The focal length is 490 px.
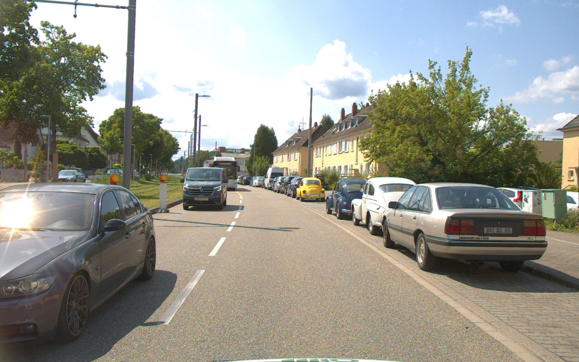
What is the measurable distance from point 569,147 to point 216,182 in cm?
3399

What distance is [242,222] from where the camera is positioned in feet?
55.2

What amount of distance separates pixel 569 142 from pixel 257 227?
37.5 m

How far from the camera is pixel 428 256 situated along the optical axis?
8081mm

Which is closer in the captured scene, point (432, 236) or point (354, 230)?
point (432, 236)

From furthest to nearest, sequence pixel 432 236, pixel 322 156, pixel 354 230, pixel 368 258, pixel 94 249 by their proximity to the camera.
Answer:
pixel 322 156 → pixel 354 230 → pixel 368 258 → pixel 432 236 → pixel 94 249

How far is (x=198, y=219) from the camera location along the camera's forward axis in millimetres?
17733

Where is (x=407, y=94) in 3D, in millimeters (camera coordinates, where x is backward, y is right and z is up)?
(-32861, 7636, 5384)

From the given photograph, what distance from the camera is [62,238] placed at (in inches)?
202

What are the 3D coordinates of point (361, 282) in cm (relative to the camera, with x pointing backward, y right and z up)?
(-724, 100, -148)

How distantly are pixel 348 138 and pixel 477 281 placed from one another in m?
49.7

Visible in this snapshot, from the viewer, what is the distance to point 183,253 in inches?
390

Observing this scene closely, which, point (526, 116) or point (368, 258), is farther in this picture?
point (526, 116)

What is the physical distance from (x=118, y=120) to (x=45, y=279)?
6869 centimetres

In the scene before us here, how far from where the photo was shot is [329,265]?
8.69 m

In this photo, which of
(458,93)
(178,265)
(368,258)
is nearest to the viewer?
(178,265)

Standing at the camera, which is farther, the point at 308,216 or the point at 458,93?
the point at 458,93

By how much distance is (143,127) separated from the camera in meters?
69.6

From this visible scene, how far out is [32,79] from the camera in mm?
32303

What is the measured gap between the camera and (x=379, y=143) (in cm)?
3886

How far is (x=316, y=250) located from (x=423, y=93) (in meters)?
25.0

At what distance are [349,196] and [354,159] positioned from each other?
120 ft

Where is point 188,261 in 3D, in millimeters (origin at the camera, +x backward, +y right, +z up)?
(-9100, -1969, -1477)
